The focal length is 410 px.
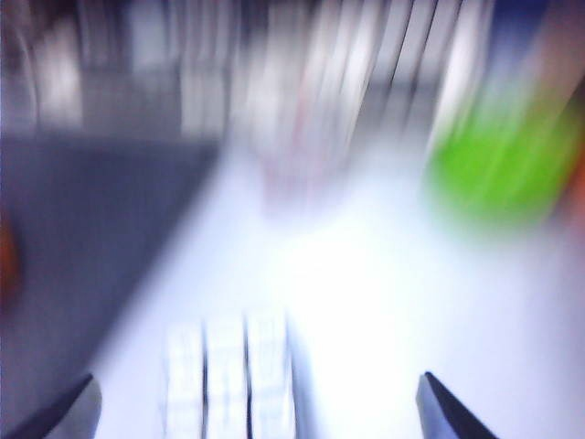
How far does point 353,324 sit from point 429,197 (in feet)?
0.369

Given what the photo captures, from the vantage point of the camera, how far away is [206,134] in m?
0.358

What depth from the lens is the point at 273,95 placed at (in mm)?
347

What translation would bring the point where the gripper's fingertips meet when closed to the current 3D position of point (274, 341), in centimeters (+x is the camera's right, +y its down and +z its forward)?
(-0.2, 1.9, 9.3)

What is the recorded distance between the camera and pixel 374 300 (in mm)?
254

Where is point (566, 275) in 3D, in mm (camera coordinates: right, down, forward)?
(157, 34, 244)

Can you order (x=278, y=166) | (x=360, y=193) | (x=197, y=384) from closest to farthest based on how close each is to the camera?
(x=197, y=384), (x=278, y=166), (x=360, y=193)

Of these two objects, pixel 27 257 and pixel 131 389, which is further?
pixel 27 257

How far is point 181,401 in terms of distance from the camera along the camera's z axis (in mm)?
178

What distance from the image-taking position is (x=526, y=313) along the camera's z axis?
234mm

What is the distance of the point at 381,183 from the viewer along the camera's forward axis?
0.316 metres

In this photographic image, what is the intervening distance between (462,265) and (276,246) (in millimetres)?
123

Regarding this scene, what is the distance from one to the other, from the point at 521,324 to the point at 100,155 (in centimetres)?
33.8

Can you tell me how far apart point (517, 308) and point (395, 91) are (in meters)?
0.177

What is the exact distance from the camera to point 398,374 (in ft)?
0.735

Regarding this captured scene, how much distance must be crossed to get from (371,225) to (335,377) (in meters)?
0.108

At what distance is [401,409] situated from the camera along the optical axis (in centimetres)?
21.3

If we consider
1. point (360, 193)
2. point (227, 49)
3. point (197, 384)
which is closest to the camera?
point (197, 384)

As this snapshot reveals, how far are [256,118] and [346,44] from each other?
103 millimetres

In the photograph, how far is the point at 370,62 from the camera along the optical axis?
342 millimetres

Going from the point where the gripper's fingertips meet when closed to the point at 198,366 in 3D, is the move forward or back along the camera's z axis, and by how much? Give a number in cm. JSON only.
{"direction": "forward", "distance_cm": 9.1}

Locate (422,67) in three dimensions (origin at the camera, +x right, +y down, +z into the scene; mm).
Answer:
(97, -117, 324)

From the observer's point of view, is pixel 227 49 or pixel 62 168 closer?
pixel 62 168

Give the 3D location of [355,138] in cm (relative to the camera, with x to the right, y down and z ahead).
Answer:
(4.4, -6.1, 31.7)

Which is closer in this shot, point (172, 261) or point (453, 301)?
point (453, 301)

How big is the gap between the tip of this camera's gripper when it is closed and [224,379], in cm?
9.4

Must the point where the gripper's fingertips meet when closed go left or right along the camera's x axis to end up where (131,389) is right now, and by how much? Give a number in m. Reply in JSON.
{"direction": "left", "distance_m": 0.088}
